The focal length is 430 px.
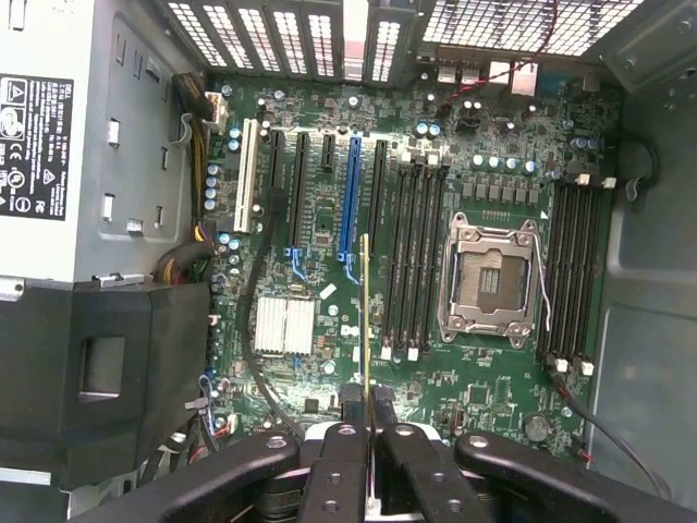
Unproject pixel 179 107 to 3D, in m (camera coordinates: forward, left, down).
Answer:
(0.294, 0.116, -0.110)

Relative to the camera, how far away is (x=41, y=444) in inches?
7.98

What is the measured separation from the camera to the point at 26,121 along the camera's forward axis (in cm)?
19.4

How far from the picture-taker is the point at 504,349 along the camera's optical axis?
344 mm

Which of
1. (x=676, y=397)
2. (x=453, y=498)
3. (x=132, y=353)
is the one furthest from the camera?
(x=676, y=397)

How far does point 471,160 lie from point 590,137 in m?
0.098

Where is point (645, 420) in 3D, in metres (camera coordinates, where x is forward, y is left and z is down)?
(0.286, -0.201, 0.103)

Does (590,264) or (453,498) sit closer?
(453,498)

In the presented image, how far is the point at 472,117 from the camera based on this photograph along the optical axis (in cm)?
33.3

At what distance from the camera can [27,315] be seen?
0.638 ft

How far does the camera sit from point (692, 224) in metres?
0.265

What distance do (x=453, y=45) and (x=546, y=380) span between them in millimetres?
267

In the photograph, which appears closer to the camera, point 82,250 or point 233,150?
point 82,250

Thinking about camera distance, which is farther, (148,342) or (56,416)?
(148,342)

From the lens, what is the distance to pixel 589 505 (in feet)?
0.267

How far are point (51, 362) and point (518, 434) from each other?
32.7 cm

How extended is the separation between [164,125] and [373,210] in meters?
0.159

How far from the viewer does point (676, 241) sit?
27.6 cm

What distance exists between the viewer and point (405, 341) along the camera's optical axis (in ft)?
1.112

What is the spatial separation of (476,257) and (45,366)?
0.935 ft

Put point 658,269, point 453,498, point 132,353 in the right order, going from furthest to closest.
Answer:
point 658,269, point 132,353, point 453,498

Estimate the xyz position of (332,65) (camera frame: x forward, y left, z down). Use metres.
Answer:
(0.306, 0.011, -0.144)

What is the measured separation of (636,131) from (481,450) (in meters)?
0.323
